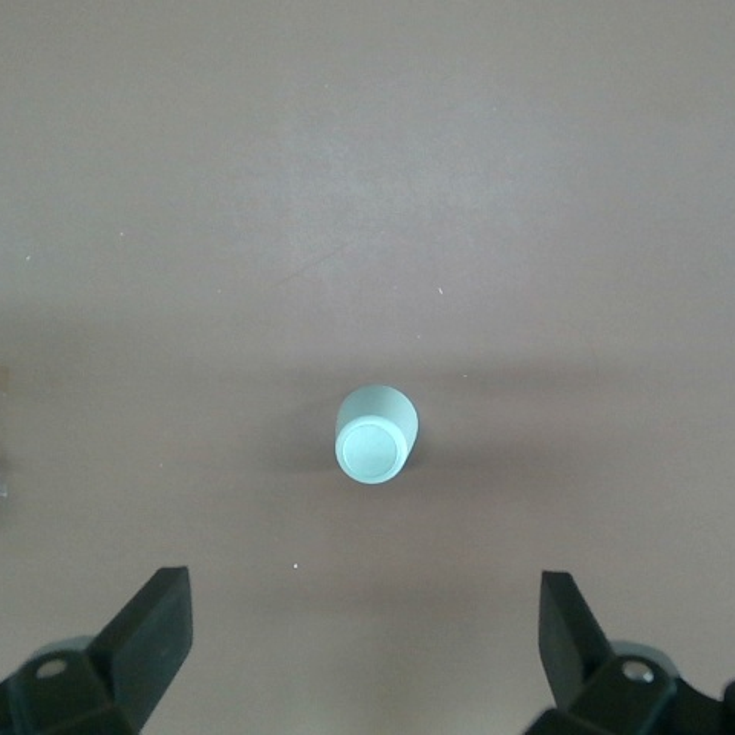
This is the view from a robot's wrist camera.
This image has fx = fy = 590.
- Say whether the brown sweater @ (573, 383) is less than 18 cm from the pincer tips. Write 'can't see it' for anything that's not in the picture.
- can't see it
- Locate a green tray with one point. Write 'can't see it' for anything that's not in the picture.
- can't see it
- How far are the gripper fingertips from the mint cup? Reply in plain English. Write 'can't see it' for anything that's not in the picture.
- The mint cup sits 29.8 cm from the gripper's fingertips.
